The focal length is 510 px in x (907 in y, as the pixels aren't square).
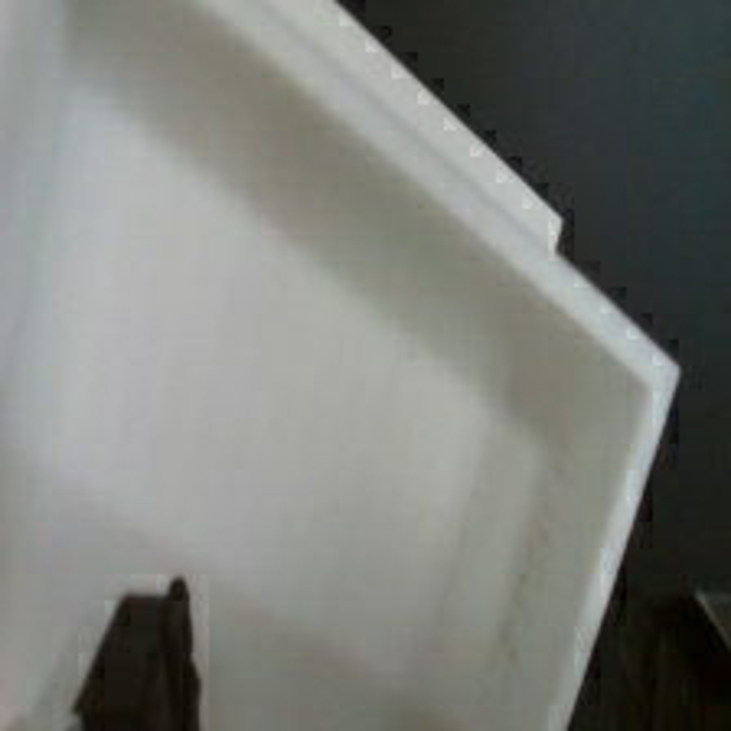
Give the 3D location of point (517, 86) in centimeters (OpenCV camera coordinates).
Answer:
(5.8, -6.1, 20.4)

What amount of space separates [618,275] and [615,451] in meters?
0.135

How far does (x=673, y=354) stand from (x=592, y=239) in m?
0.050

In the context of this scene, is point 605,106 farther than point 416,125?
Yes

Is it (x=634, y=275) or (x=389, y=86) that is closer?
(x=389, y=86)

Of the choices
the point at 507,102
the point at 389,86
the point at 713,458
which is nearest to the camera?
the point at 389,86

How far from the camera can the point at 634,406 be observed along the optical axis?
0.098m

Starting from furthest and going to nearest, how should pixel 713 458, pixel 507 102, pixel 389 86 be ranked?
pixel 713 458, pixel 507 102, pixel 389 86

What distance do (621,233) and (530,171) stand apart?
0.044 m

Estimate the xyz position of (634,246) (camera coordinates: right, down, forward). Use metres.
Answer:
(0.112, -0.027, 0.219)

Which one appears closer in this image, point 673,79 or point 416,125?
point 416,125

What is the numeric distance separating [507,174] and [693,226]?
100mm

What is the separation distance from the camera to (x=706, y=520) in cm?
23.9

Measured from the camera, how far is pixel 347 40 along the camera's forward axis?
166 millimetres

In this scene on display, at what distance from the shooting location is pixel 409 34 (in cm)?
19.5

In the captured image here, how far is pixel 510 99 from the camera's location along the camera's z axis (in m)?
0.204

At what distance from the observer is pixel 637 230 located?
8.60 inches

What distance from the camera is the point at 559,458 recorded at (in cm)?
11.5

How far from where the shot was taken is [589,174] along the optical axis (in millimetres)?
212

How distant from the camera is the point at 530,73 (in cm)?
20.4

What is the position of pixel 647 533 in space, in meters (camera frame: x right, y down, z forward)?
(0.126, 0.044, 0.235)

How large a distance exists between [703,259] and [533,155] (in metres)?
0.084

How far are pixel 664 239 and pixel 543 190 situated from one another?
5.7 cm
